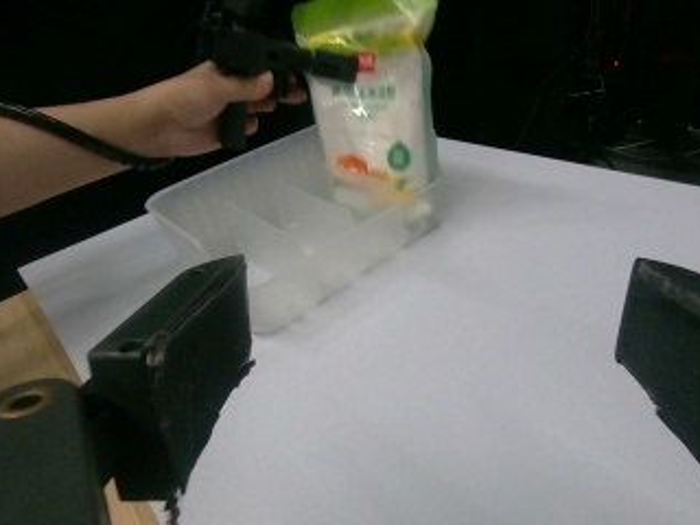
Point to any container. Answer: (285,248)
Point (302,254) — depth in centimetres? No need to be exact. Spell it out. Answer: thirty-six centimetres
